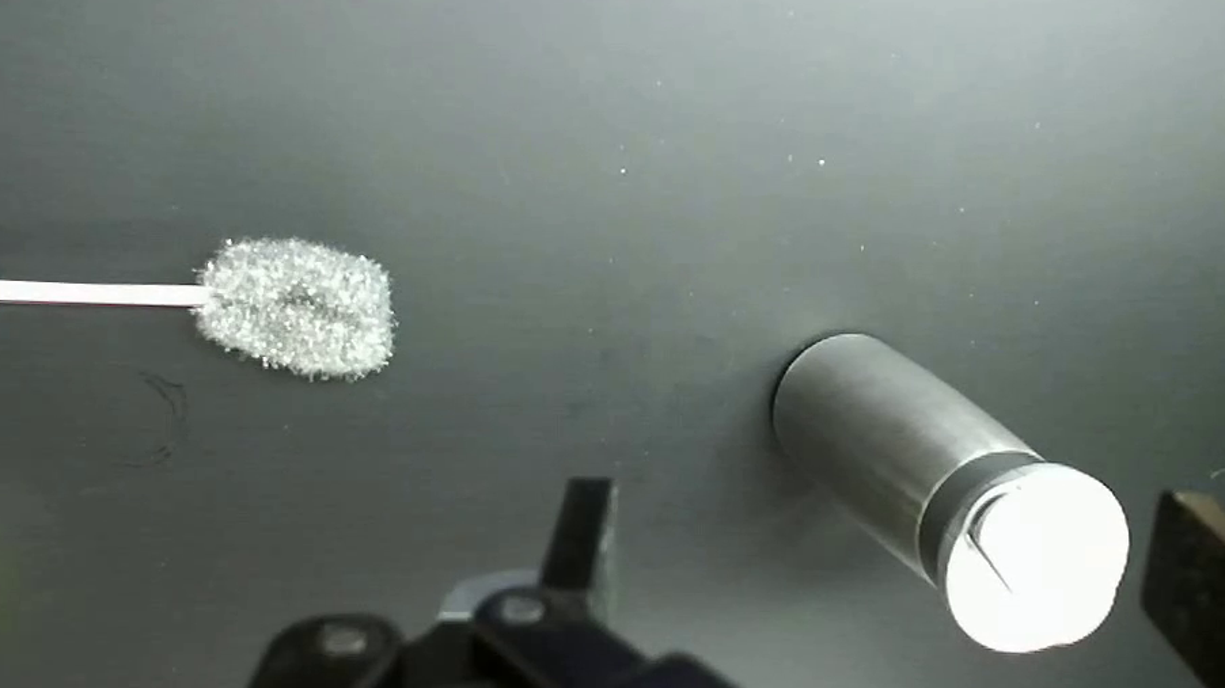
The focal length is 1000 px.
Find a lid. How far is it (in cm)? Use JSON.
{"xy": [1035, 565], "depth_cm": 42.9}
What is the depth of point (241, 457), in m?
0.568
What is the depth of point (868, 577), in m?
0.701
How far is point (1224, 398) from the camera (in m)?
0.729
